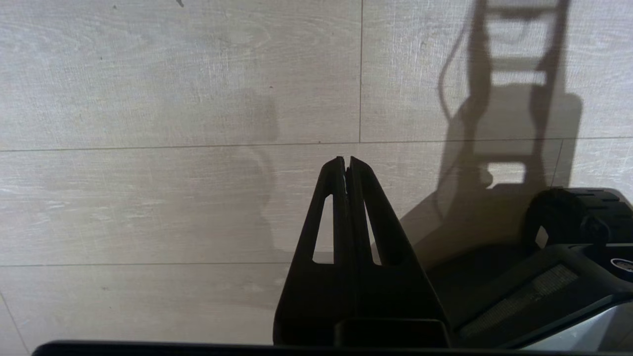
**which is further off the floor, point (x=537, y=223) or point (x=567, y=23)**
point (x=537, y=223)

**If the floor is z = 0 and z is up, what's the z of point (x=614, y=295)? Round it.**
24 cm

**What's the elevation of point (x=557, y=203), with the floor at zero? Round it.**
6 cm

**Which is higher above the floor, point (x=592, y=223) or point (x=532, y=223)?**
point (x=592, y=223)

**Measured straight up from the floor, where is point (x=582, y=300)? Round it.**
23 cm

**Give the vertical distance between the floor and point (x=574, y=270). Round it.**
20 cm

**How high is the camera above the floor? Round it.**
44 cm

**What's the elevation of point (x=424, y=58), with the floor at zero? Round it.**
0 cm

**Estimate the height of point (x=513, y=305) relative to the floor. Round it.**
20 cm

